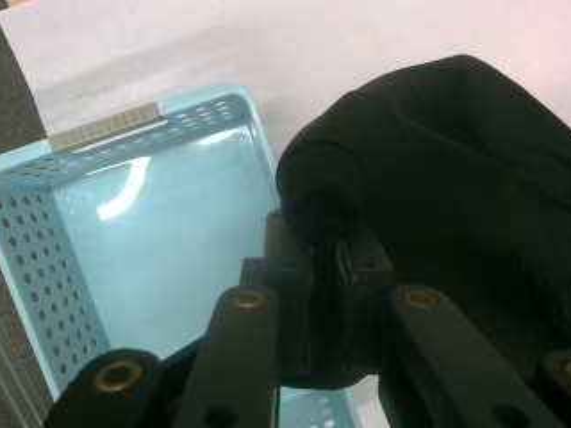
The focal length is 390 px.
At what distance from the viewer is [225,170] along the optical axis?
1.155 ft

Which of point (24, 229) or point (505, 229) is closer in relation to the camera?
point (505, 229)

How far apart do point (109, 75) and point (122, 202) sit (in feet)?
0.37

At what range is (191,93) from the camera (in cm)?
26.6

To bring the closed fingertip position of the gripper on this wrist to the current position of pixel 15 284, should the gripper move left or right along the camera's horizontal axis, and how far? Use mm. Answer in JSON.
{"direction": "left", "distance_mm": 200}

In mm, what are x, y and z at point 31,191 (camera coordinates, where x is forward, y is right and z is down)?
(318, -214, -19)

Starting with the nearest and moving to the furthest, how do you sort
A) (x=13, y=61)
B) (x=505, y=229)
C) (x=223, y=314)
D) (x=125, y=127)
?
(x=223, y=314)
(x=505, y=229)
(x=125, y=127)
(x=13, y=61)

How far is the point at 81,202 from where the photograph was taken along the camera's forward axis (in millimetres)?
346

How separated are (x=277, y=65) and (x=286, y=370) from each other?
317 mm

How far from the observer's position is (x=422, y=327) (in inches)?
2.52

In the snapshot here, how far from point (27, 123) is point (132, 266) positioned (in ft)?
2.76

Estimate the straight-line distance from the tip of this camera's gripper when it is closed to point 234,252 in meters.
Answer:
0.25

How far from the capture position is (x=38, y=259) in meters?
0.30

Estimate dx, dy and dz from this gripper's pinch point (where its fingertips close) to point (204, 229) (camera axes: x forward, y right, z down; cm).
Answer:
(24.2, -8.1, 0.6)

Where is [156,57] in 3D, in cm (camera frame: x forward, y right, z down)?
(34.1, -11.5, -13.9)

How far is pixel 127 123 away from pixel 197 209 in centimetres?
11.0

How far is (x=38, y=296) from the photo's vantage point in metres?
0.29

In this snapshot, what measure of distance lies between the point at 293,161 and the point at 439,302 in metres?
0.05

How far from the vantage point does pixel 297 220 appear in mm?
96

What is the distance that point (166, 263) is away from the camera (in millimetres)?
356

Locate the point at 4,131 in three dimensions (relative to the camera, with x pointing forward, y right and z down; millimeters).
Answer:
(957, -714, -211)

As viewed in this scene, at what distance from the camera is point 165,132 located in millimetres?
309

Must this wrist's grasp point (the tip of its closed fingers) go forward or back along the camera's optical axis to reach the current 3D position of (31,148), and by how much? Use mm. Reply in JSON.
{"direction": "forward", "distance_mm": 150}

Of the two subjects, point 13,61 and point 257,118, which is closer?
point 257,118

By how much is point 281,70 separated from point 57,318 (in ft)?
0.92

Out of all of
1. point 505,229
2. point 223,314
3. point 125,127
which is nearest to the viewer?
point 223,314

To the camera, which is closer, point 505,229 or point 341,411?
point 505,229
